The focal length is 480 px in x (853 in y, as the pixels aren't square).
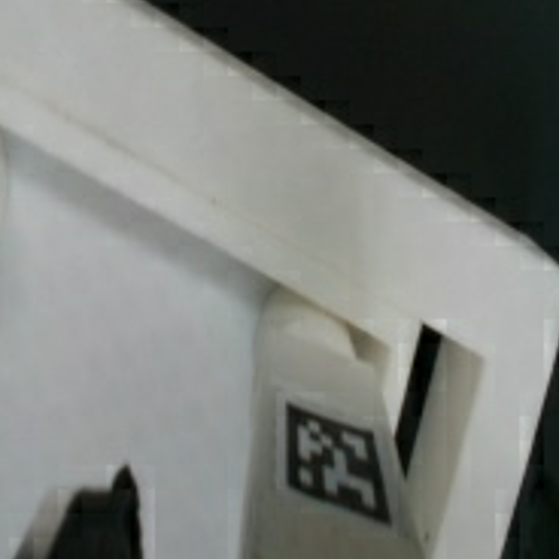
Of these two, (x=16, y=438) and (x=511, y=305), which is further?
(x=16, y=438)

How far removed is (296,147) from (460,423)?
0.220ft

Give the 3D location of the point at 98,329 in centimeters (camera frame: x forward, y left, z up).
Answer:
(16.1, 5.9, -0.9)

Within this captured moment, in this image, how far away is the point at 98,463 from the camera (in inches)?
6.62

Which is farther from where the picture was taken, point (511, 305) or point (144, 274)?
point (144, 274)

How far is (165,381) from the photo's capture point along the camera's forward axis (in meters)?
0.163

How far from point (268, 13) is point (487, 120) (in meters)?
0.072

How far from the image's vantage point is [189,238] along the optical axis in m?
0.155

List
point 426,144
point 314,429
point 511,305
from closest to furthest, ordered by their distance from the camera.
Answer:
point 314,429 < point 511,305 < point 426,144

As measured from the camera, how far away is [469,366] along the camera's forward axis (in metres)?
0.139

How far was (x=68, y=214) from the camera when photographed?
6.09 inches

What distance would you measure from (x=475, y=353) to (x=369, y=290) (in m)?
0.032

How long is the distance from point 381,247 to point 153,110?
62 mm

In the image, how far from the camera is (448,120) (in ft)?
0.491

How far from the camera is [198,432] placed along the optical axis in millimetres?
166

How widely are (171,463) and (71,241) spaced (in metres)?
0.052

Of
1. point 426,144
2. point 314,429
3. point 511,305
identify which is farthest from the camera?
point 426,144

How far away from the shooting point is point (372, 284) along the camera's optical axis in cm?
12.9

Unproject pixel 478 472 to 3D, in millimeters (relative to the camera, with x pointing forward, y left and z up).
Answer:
(136, -57, -31)

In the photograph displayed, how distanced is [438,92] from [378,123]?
2.0cm

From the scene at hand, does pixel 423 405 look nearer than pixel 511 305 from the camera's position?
No

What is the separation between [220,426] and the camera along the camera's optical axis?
165 mm

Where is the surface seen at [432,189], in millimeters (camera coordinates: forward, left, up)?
(127, -41, 14)
